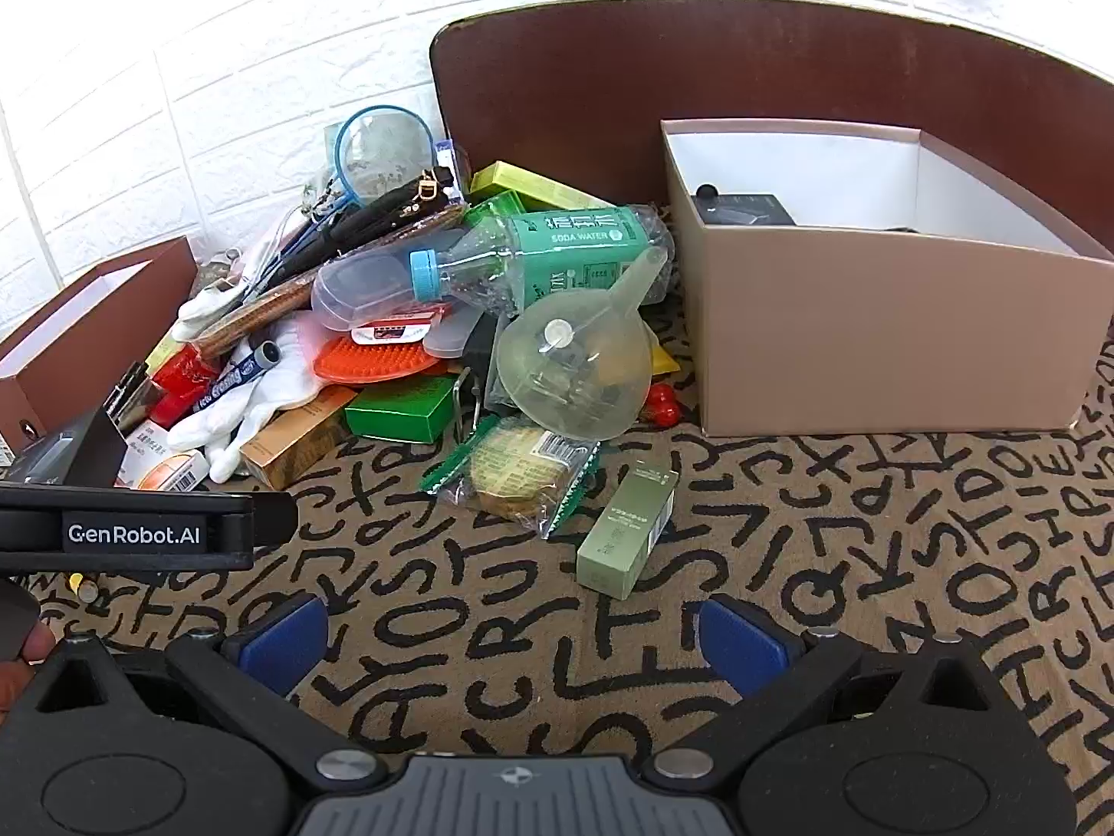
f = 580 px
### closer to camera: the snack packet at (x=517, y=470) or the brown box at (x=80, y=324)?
snack packet

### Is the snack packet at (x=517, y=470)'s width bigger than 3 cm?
yes

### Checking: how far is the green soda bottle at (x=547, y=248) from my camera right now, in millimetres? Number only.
311

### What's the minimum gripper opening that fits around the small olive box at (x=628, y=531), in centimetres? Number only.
2.7

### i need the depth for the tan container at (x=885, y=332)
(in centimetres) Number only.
23.3

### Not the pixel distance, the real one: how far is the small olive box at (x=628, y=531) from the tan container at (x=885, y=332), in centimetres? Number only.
16.2

